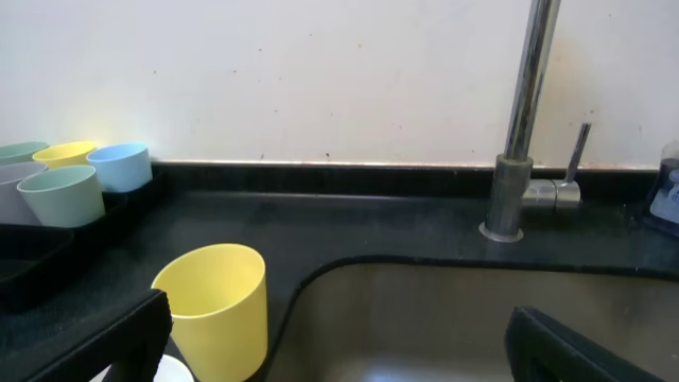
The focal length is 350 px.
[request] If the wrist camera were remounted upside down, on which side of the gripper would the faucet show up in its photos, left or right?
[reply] Left
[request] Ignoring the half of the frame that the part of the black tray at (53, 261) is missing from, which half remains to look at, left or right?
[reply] Left
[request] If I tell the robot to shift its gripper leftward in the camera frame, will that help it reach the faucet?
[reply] No
